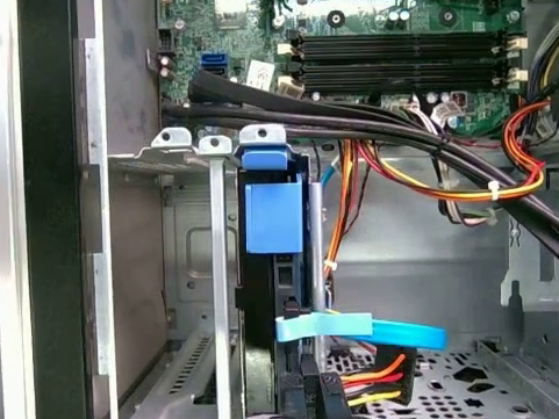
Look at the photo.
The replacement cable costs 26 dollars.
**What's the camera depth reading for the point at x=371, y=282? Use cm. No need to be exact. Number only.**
33

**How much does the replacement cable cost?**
The replacement cable costs 26 dollars.

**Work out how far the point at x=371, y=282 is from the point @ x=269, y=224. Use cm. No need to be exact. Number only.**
18

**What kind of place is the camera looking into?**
Inside an open computer case

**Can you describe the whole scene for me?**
The view looks into an open metal case with a green circuit board and long black slots at the top. Bundles of black, red, orange and yellow wires run across the inside. Bright blue plastic parts stand out near the middle, above a perforated metal panel at the bottom right.

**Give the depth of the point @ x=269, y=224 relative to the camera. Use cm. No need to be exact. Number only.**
17

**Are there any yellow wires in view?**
Yes, there are yellow wires in view.

